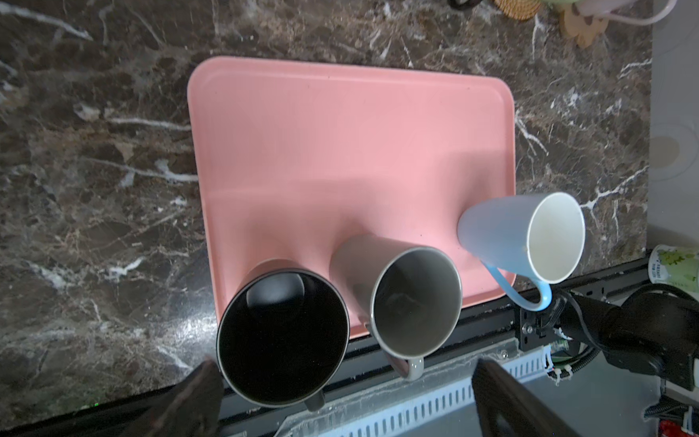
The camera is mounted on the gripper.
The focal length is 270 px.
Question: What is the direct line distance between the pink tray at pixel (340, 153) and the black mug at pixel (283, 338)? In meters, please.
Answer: 0.187

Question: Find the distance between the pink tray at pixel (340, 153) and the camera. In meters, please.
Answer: 0.291

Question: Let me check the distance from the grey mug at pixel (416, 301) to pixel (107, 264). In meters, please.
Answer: 0.275

